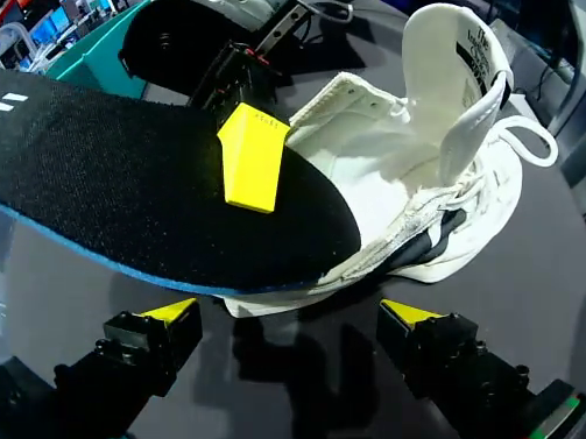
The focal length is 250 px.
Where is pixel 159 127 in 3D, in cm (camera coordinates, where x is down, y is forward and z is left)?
(-3.5, 8.0, 5.2)

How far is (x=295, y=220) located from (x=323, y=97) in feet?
0.198

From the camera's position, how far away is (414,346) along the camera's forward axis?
0.073 meters

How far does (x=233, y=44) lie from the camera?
0.107 m

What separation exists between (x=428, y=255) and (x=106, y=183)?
0.166m

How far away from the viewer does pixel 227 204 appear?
0.084 meters

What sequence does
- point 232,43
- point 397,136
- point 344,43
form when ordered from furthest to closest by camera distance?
point 344,43
point 397,136
point 232,43

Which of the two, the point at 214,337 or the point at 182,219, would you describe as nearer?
the point at 182,219

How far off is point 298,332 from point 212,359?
0.072 meters

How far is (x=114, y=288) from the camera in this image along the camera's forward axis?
0.192 meters

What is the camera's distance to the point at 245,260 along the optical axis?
0.079 meters

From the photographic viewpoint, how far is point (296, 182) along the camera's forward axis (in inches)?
4.74

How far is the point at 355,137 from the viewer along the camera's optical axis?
0.136 m

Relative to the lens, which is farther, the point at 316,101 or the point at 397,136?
the point at 397,136

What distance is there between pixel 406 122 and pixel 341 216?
2.65 inches

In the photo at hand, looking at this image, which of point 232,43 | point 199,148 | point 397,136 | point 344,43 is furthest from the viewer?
point 344,43

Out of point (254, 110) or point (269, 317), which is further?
point (269, 317)

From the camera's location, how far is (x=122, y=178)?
0.061 m

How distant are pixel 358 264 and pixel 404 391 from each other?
12.9cm

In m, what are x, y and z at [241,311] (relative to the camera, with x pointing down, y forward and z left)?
(0.069, 0.173, 0.038)

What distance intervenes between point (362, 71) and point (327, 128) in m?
0.242

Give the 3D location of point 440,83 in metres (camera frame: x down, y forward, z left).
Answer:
(-0.067, 0.092, -0.072)

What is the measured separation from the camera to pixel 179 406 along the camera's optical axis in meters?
0.144
